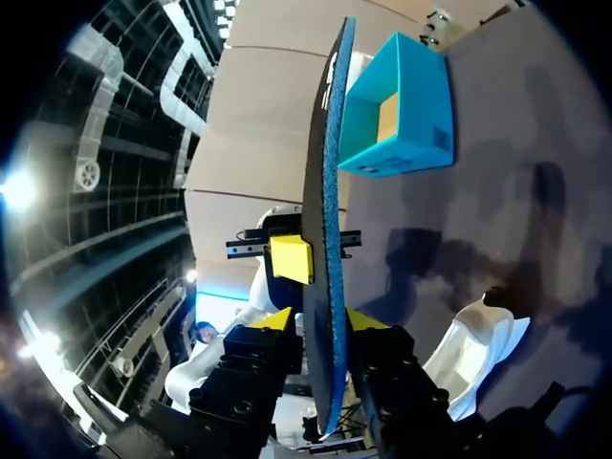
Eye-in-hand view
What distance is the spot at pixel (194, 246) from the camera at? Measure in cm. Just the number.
171.0

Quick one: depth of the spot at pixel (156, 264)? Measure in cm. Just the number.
421.8

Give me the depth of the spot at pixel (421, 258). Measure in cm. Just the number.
38.9

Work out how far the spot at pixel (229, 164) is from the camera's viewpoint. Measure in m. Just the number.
1.467

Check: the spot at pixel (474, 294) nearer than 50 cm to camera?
Yes

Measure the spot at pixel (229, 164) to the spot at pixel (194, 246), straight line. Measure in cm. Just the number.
87.6

